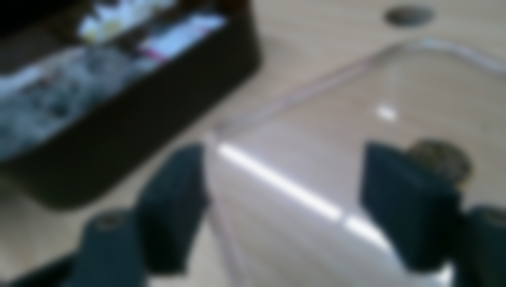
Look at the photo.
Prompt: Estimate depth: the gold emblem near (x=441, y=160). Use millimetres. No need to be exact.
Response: Approximately 146 mm.

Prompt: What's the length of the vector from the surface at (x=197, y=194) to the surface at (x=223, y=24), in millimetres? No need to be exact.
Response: I'd say 185 mm.

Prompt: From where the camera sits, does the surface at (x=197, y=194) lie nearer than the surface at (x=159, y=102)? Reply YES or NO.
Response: YES

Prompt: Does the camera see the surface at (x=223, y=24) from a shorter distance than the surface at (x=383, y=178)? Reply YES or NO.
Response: NO

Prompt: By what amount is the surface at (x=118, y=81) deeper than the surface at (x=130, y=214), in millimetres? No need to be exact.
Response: Roughly 154 mm farther from the camera.

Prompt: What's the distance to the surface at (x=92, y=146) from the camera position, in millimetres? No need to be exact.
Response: I'd say 196 mm.

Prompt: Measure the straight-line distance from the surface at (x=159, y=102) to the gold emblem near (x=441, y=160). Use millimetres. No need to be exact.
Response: Close to 192 mm.

